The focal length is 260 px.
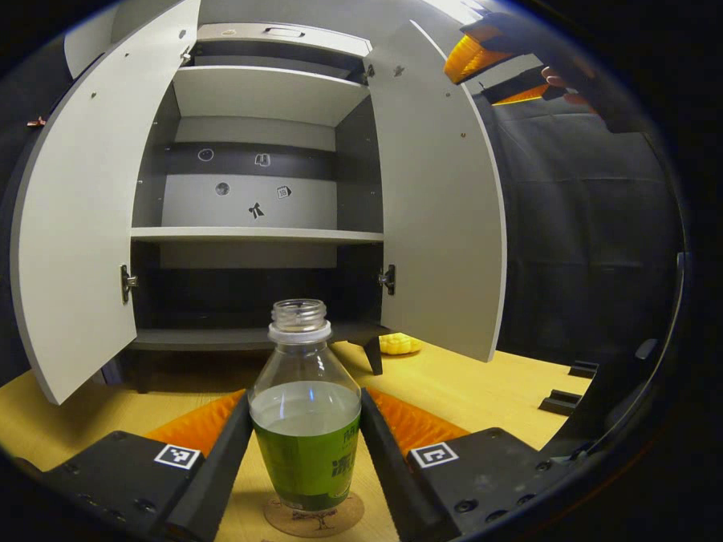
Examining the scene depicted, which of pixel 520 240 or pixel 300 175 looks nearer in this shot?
pixel 300 175

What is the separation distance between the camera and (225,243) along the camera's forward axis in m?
0.585

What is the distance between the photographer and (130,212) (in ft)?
0.898

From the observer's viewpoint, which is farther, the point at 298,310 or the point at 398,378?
the point at 398,378

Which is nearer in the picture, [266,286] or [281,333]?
[281,333]

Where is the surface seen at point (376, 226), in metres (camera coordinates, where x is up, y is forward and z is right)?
(0.110, 0.559, 0.036)

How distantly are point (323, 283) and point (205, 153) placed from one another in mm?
561

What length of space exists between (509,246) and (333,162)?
0.952 metres

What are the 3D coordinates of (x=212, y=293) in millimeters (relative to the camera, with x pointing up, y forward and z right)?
(-68, 571, -376)

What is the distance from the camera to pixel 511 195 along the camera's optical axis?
1136 mm

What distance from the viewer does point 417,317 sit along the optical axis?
0.419m

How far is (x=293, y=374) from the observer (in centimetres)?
11.5

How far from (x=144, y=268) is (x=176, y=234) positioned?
0.169 m

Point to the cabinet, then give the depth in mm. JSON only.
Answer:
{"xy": [265, 196], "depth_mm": 657}

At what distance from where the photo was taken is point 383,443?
8.8 centimetres

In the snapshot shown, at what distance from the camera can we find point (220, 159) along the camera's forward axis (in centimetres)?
58.3

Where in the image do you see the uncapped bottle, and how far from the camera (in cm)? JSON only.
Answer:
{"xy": [306, 416], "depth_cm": 10.4}

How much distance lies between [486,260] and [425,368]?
15.02 inches

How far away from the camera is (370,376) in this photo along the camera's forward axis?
0.522 metres

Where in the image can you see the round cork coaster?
[314,518]
